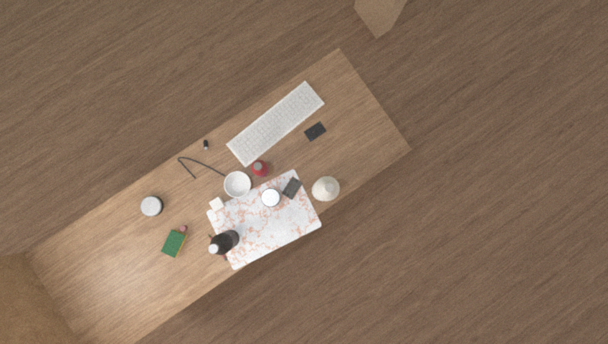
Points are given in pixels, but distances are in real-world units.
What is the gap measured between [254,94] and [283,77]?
9.32 inches

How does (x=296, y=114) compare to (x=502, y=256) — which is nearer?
(x=296, y=114)

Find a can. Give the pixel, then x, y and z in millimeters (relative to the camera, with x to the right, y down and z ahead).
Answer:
(152, 206), at (-614, 138, 1393)

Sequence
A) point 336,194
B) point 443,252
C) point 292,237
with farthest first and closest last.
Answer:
point 443,252 → point 292,237 → point 336,194

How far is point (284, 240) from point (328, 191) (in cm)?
39.7

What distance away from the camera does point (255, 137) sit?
144.6 cm

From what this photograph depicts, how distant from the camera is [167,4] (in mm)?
2435

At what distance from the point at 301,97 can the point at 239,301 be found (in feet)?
4.879

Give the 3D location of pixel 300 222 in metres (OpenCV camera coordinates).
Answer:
(-0.016, 0.211, 1.436)

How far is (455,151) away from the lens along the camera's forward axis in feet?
7.870

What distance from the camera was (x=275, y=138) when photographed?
1447mm

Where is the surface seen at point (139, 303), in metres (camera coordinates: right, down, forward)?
(-0.667, 0.533, 1.394)

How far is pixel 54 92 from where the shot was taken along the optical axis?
2363mm

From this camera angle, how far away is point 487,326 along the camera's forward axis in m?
2.304

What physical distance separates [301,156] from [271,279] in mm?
1161

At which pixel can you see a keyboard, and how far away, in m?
(275, 124), 1.452 m

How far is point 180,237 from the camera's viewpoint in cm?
138.8

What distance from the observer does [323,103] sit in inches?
57.81

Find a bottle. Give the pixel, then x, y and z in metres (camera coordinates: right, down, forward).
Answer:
[259, 168], at (-0.165, -0.012, 1.287)

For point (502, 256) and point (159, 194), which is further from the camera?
point (502, 256)
